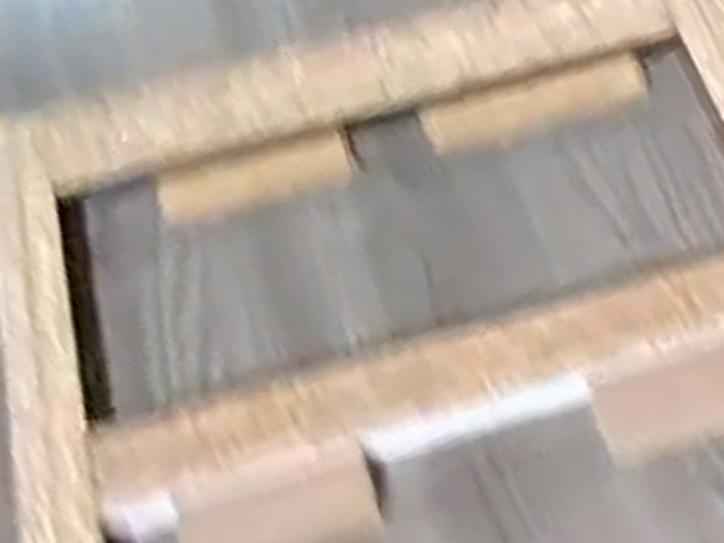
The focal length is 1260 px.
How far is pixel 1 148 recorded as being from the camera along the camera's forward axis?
60.8cm

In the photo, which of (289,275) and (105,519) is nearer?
(105,519)

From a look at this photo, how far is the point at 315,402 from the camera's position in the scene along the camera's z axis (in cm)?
53.6

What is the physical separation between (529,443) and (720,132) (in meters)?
0.18

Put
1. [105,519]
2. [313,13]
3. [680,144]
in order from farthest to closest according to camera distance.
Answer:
[313,13], [680,144], [105,519]

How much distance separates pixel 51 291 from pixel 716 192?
0.31 m

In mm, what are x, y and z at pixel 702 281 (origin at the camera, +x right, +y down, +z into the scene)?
(151, 5, 547)

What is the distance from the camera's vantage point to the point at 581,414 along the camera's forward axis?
21.20 inches

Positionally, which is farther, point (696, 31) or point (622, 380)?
point (696, 31)

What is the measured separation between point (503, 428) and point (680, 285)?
0.333ft

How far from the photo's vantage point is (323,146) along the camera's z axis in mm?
615

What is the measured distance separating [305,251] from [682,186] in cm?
18.1

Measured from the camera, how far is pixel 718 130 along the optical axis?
590 millimetres

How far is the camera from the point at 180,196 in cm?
61.2

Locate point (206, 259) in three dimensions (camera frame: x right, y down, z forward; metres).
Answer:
(-0.072, -0.006, 0.607)

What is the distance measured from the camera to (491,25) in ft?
2.03

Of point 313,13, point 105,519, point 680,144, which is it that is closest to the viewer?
point 105,519

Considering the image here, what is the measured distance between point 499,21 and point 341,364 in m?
0.20

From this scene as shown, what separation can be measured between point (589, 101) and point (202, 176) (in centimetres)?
19.0

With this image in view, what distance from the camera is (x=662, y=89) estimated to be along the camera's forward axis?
60.6cm

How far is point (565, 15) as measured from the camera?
0.62 m

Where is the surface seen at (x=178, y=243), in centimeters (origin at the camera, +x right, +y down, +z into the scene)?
(-8.5, -1.4, 60.9)
